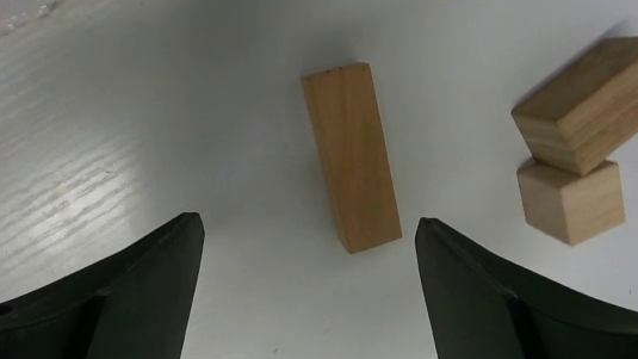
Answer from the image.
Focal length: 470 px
[request] Which way should the gripper move sideways to back away from the small cube at <569, 200>, left or right, from the camera's view?
[reply] left
[request] If this photo were printed on thin paper and viewed from the front, which side would the tan bar at <596, 105> be on, right or left?
[reply] right
